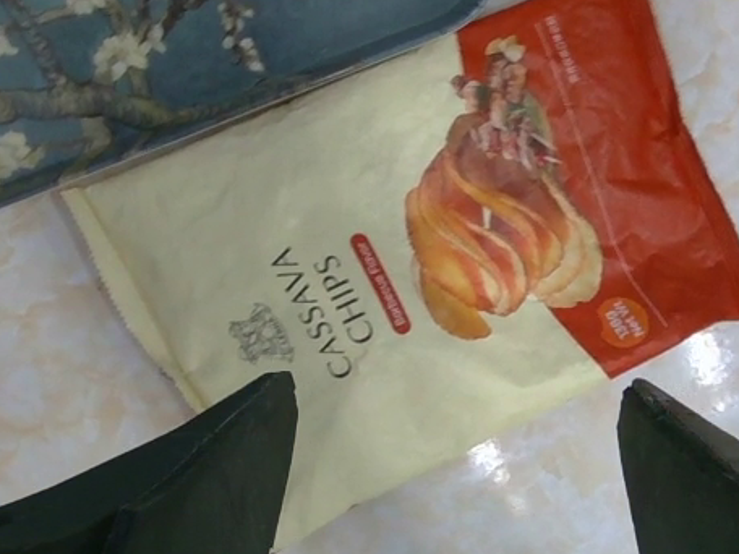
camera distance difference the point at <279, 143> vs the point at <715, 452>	23.1 centimeters
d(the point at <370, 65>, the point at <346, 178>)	5.4 centimeters
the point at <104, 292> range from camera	35.3 centimeters
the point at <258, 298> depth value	32.8 centimeters
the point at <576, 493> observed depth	37.2 centimeters
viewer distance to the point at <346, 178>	32.8 centimeters
